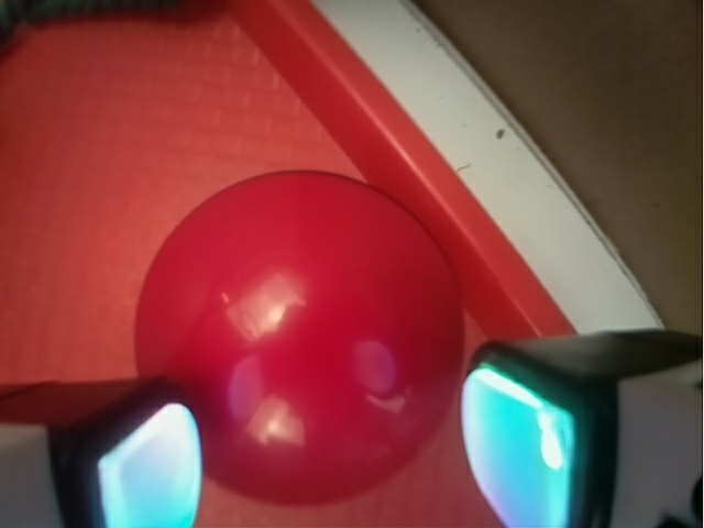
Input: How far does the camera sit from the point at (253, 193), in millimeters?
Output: Around 80 mm.
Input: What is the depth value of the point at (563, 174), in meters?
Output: Around 0.125 m.
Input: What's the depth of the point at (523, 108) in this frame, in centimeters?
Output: Around 12.3 cm.
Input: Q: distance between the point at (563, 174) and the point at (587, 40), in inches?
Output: Around 1.8 in.
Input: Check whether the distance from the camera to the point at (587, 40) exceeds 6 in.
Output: No.
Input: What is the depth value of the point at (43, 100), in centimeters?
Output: Around 11.3 cm.
